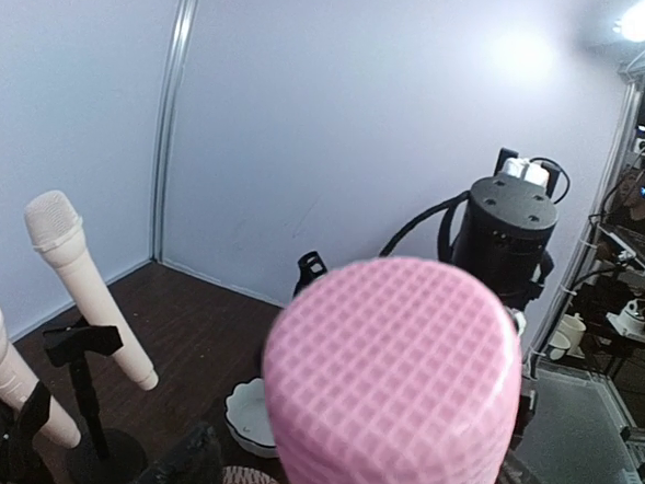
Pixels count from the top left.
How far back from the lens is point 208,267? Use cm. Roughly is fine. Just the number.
95
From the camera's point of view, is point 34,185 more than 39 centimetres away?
Yes
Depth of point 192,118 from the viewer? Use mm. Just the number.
844
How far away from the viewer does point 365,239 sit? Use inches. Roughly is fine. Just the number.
32
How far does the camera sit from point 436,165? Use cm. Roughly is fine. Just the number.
73
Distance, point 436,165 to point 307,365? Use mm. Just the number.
742
